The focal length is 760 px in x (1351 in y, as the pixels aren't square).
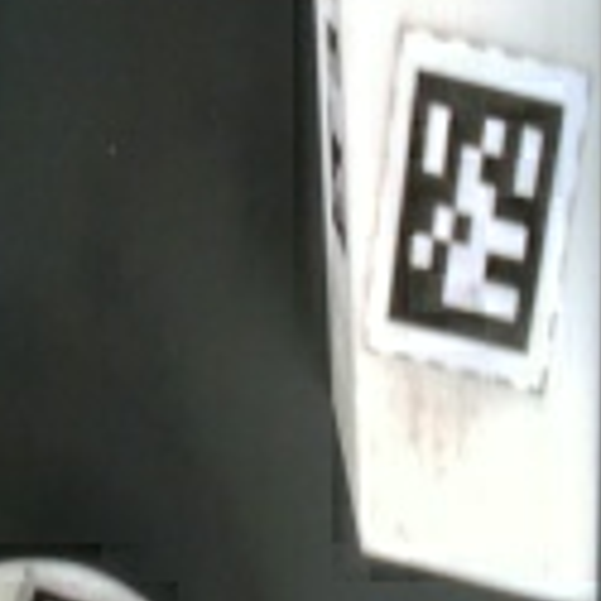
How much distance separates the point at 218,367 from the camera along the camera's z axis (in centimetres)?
14.5

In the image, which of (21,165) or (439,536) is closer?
(439,536)

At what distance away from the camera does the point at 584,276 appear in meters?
0.109

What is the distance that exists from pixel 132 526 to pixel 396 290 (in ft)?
0.221

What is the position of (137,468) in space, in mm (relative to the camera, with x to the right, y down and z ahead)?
(-32, 19, 147)

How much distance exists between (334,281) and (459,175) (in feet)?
0.106

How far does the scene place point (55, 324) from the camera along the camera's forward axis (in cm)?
14.1

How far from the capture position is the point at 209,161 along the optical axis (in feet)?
0.454

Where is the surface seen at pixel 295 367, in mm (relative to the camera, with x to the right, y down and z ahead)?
(-1, 7, 146)

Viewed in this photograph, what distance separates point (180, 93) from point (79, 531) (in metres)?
0.053

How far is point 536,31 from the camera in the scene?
0.340 feet

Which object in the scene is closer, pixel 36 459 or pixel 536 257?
pixel 536 257

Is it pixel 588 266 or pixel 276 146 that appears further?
pixel 276 146

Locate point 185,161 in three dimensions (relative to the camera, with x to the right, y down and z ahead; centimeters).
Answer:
(-2.1, -1.4, 13.8)

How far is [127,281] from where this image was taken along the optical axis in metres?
0.141

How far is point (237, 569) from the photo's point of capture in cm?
15.2

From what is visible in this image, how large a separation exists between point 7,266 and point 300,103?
0.057 metres

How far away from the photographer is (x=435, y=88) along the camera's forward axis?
10.4cm

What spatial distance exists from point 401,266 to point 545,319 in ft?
0.068

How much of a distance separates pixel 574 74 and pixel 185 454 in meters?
0.080

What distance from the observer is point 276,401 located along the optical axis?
0.482 feet
